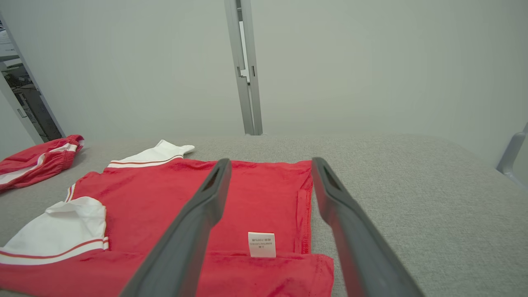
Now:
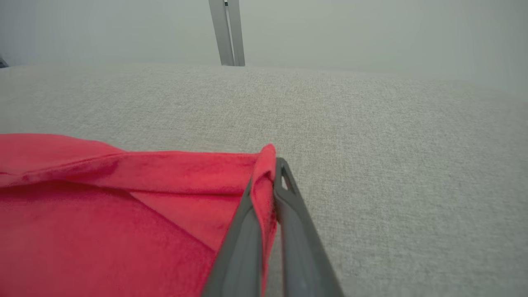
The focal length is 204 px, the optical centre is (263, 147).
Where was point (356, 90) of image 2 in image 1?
[343, 144]
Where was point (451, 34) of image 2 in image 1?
[406, 103]
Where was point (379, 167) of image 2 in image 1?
[358, 179]
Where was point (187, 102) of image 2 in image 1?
[250, 157]
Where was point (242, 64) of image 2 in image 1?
[261, 132]
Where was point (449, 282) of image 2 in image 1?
[392, 218]
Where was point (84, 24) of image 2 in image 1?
[144, 110]
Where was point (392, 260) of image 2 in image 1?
[367, 212]
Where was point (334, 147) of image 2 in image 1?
[335, 172]
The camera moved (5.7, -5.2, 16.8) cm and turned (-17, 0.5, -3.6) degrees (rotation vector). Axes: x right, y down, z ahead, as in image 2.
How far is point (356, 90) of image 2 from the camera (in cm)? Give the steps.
Match in image 1: (343, 144)
Lens distortion: small
With the camera's turn undone = (343, 144) rotated by (17, -0.5, 3.6) degrees = (347, 87)
Parallax in x = 347 - 356 = -9 px, too small to triangulate
Depth: about 24.8 cm
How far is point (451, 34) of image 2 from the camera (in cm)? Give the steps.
Match in image 1: (406, 103)
Lens distortion: too large to triangulate
Depth: about 45.8 cm
